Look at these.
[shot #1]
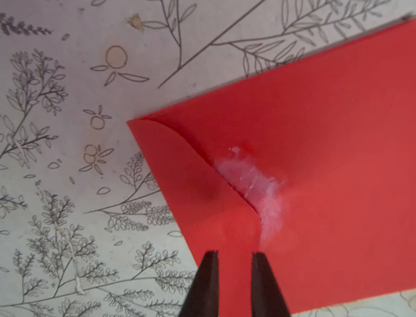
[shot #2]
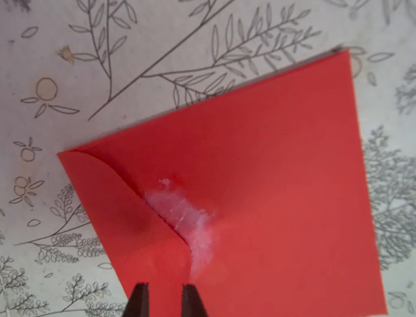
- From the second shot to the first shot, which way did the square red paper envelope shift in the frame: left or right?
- Right.
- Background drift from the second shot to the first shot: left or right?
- Right.
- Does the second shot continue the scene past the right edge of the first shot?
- Yes.
